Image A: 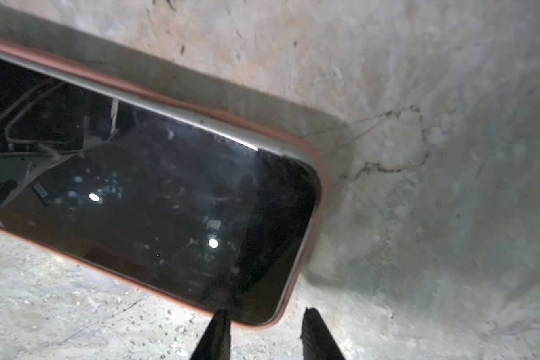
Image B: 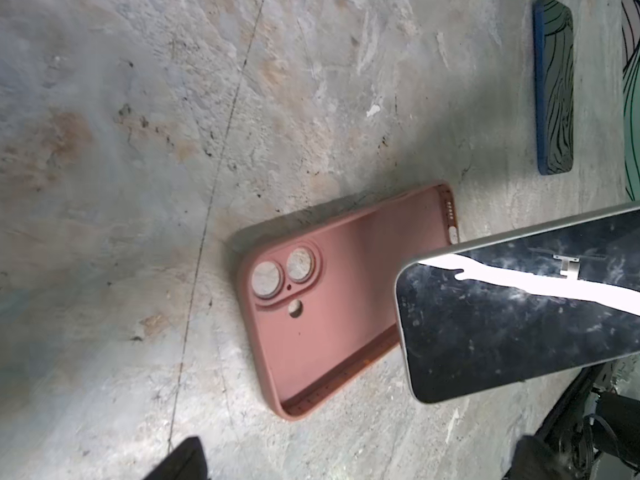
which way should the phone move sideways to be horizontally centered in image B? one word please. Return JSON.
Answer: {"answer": "left"}
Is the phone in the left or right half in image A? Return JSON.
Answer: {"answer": "left"}
